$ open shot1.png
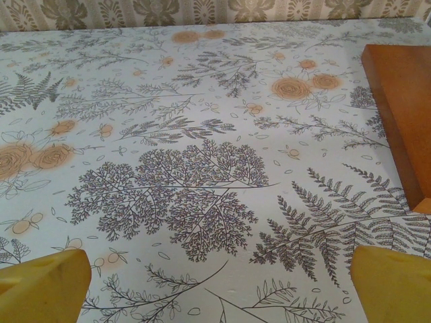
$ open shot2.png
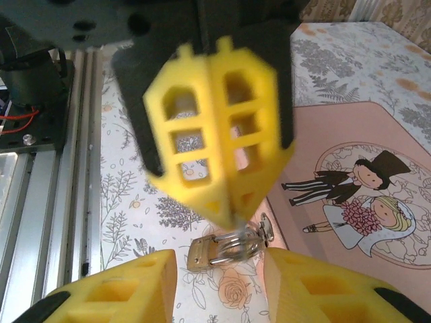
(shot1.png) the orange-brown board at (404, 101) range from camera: 24 centimetres
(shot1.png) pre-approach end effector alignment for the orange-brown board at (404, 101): Right 17 centimetres; up 2 centimetres
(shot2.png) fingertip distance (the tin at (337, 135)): 20 centimetres
